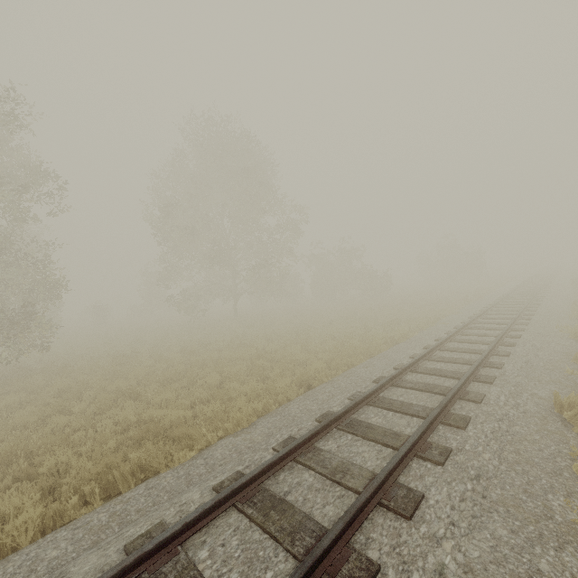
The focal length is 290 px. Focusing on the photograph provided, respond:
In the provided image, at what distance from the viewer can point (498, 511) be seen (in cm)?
367

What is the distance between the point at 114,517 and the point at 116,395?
22.0 ft

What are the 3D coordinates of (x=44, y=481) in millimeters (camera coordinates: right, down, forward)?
(-4586, 3620, 5426)

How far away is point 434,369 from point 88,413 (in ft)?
33.7

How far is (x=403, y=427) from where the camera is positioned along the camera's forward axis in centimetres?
552

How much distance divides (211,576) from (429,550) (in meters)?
2.37

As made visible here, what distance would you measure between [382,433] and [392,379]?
2.54 m

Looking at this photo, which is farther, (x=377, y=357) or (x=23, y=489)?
(x=377, y=357)

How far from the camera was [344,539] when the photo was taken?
10.7 ft

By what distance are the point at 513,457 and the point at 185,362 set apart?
41.6 feet

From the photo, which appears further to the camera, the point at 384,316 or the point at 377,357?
the point at 384,316

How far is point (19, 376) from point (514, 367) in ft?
67.3

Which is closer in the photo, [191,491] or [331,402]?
[191,491]

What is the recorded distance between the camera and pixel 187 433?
658 cm

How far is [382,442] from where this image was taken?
5.05m

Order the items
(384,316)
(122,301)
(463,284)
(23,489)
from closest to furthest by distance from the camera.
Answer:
(23,489), (384,316), (463,284), (122,301)

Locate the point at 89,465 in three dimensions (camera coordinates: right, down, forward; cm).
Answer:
(-388, 344, 563)

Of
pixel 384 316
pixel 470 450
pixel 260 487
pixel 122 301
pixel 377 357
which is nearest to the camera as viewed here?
pixel 260 487

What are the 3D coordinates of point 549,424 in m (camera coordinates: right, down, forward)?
(4.85, 2.53, 5.38)

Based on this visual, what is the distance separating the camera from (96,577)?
322 cm

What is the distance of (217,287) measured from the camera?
3077 cm

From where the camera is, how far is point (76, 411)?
8969 mm

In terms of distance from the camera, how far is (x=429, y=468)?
4.37 metres
